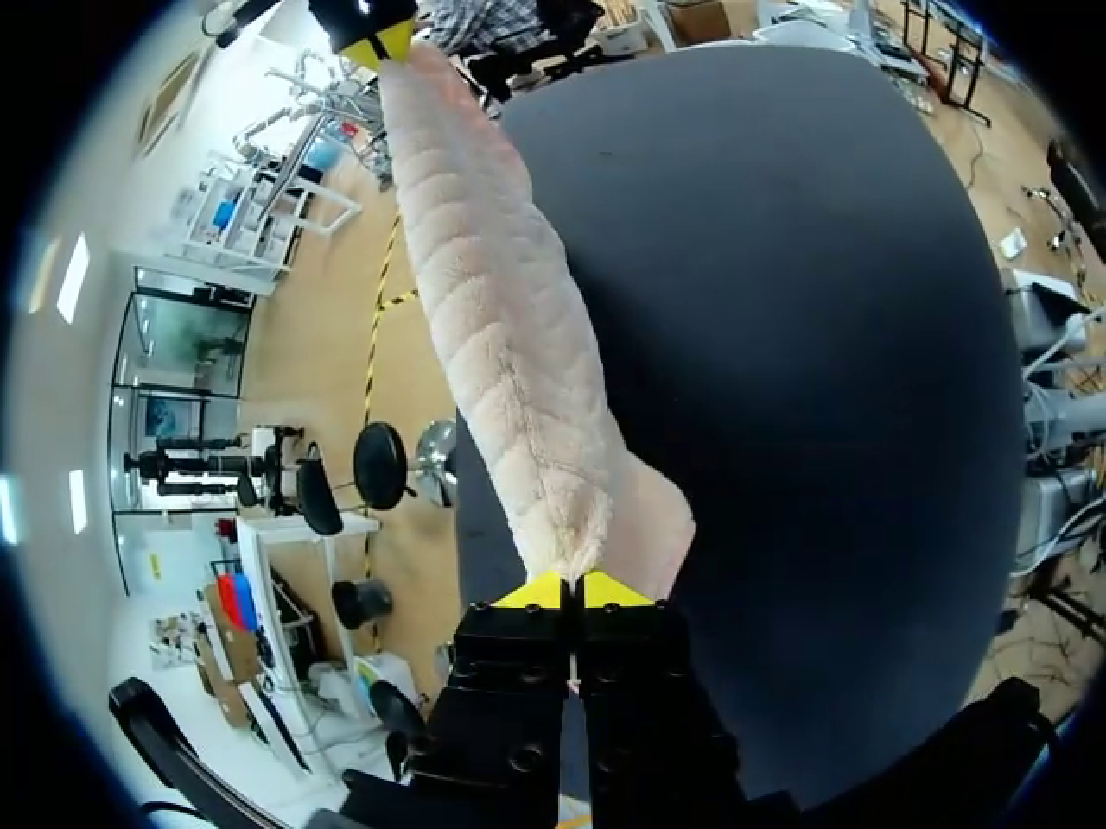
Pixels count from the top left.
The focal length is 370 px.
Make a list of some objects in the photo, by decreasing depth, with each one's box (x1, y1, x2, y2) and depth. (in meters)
1. black trash bin: [332, 579, 392, 630]; 1.498 m
2. black office chair: [296, 420, 456, 535]; 1.150 m

